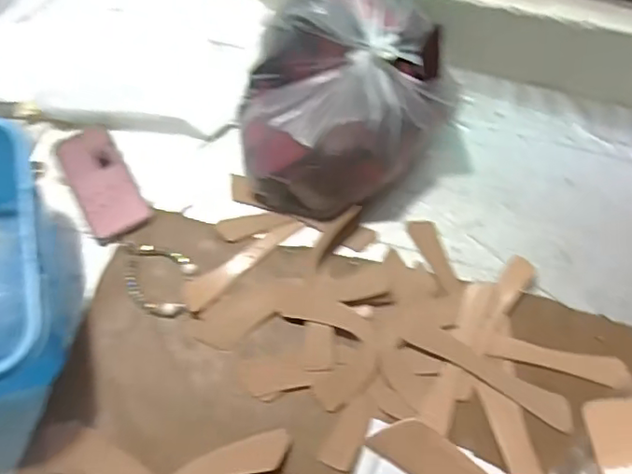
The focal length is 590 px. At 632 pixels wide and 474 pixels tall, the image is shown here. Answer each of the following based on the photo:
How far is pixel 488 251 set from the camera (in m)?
0.705

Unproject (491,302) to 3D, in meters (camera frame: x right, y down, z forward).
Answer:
(0.202, 0.076, 0.671)

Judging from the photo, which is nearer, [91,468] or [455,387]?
[91,468]

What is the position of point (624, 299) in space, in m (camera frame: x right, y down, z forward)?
(0.369, 0.074, 0.696)

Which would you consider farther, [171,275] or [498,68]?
[498,68]

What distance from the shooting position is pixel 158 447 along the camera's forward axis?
0.593 metres

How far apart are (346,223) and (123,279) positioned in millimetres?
264

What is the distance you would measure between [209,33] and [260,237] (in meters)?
0.299

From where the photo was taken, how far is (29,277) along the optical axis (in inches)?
20.56

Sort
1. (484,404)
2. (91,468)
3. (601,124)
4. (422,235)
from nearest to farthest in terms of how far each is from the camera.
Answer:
(91,468) < (484,404) < (422,235) < (601,124)

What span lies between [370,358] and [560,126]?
16.99 inches

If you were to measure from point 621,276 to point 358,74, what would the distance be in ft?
1.316

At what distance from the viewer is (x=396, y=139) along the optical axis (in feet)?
2.120

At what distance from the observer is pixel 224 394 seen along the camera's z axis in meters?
0.623

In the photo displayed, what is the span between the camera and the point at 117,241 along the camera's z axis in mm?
691

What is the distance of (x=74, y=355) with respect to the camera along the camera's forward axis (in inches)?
24.99

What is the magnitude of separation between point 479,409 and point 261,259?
11.46 inches

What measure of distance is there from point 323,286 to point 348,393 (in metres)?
0.122

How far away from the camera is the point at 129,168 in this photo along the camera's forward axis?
28.72 inches

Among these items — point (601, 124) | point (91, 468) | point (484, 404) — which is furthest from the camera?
point (601, 124)

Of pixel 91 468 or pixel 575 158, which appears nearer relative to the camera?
pixel 91 468

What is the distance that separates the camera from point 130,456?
0.585 meters

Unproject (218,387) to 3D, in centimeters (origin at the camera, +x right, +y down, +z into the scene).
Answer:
(-10.2, 15.9, 62.5)
